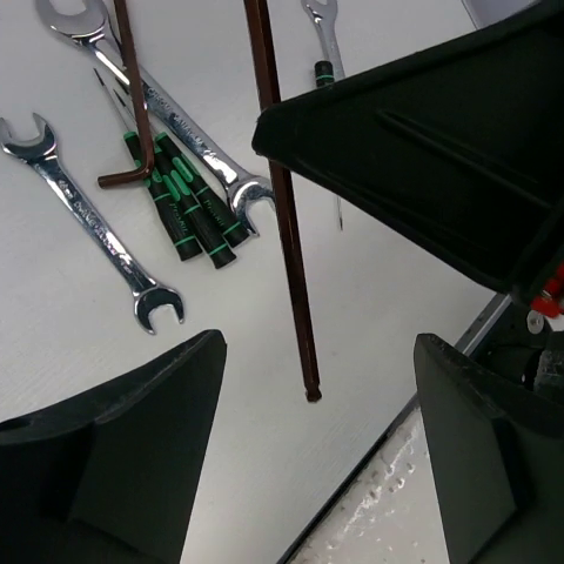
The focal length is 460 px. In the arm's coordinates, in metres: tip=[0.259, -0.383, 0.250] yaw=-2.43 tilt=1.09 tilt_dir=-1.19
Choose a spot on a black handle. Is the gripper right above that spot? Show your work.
Black handle: pixel (235, 232)
Going straight down, the gripper lands at: (169, 340)
Gap right in the image ~ 0.041 m
Gap up in the image ~ 0.082 m
Image right, in the arm's axes = (cos(yaw), sin(yaw)) = (cos(-2.43), sin(-2.43)) = (-0.757, -0.653)
Image up, in the arm's axes = (-sin(yaw), cos(yaw)) = (0.653, -0.757)
Move = gap right * image right + gap up * image up = 0.041 * (-0.757, -0.653) + 0.082 * (0.653, -0.757) = (0.023, -0.089) m
Target = tip + move = (0.259, -0.383) + (0.023, -0.089) = (0.282, -0.472) m
Distance to move = sqrt(0.023**2 + (-0.089)**2) = 0.092 m
Lined up (within 0.02 m)? 0.092 >= 0.02, so no
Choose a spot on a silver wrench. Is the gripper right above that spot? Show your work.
Silver wrench: pixel (37, 152)
Going straight down, the gripper lands at: (169, 340)
Gap right in the image ~ -0.091 m
Gap up in the image ~ 0.121 m
Image right, in the arm's axes = (cos(yaw), sin(yaw)) = (cos(-2.43), sin(-2.43)) = (-0.757, -0.653)
Image up, in the arm's axes = (-sin(yaw), cos(yaw)) = (0.653, -0.757)
Move = gap right * image right + gap up * image up = -0.091 * (-0.757, -0.653) + 0.121 * (0.653, -0.757) = (0.148, -0.032) m
Target = tip + move = (0.259, -0.383) + (0.148, -0.032) = (0.407, -0.415) m
Distance to move = sqrt(0.148**2 + (-0.032)**2) = 0.151 m
Lined up (within 0.02 m)? 0.151 >= 0.02, so no
